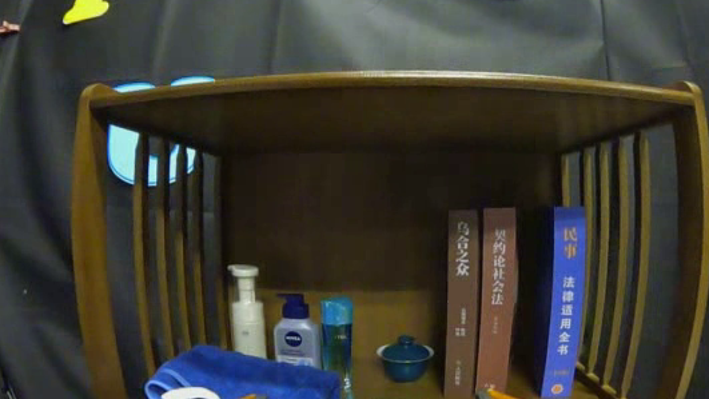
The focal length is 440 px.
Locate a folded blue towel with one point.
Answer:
[241,390]

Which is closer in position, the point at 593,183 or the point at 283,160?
the point at 593,183

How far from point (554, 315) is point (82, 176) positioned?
50.9 centimetres

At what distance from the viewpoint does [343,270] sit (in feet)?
2.16

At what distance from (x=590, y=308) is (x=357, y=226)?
1.198ft

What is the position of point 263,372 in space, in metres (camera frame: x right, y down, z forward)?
(-0.100, 0.214, 0.432)

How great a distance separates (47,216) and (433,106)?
3.729ft

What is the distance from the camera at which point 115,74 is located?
1.04 m

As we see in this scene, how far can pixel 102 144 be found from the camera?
0.35 m

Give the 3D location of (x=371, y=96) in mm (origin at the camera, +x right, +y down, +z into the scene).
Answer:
(13, -94, 340)

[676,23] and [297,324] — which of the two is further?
[676,23]

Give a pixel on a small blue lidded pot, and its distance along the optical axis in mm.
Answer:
(405, 358), 522 mm

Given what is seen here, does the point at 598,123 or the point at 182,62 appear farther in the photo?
the point at 182,62

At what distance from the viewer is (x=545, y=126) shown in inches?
17.11

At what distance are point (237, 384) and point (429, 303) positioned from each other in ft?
1.11

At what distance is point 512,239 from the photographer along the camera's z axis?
0.47 m

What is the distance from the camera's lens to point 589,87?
0.964 feet

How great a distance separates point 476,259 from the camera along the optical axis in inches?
18.91

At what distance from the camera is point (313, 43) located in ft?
3.38
